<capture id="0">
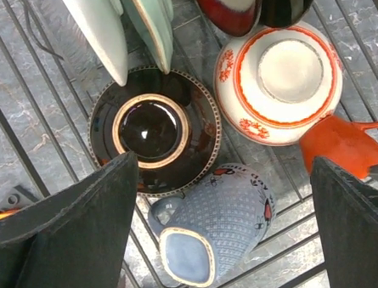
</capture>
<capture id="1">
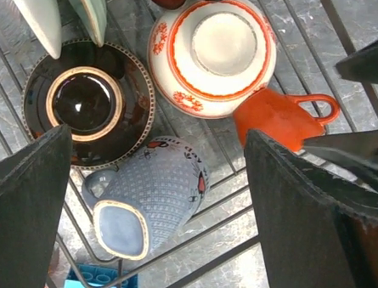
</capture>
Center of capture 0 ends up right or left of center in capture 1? left
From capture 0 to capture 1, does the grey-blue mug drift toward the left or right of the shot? left
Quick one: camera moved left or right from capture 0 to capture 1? right
